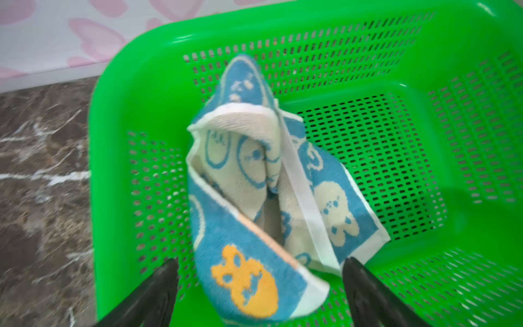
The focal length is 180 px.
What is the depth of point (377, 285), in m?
0.07
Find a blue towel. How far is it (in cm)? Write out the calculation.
Pixel: (282, 215)
Endpoints: (195, 252), (317, 147)
Apparent span = sqrt((317 - 195)**2 + (252 - 147)**2) = 161 px
True span ~ 15.6 cm
Distance from the camera = focal length * true span / apparent span = 180 * 15.6 / 161 = 17.4 cm
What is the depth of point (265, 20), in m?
0.15
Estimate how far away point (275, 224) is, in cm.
17.2
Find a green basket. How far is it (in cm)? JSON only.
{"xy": [398, 77], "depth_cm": 23.7}
